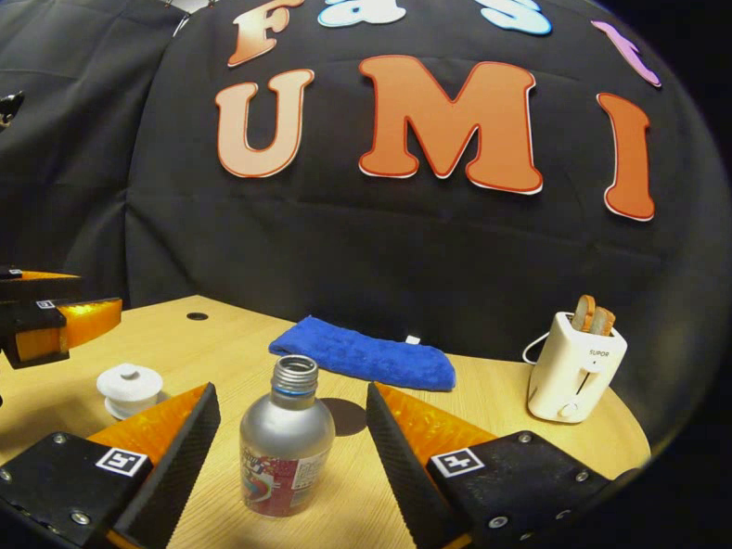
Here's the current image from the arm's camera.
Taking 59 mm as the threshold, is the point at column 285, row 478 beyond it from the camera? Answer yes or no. Yes
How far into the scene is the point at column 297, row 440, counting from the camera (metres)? Looks like 0.139 m.
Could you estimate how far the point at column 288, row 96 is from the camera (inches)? 21.7 in from the camera.
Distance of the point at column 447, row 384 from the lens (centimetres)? It's roughly 44.7 cm from the lens.
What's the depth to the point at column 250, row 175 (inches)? About 24.6 in from the camera.
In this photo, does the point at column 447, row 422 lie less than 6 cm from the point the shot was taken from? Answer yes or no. No
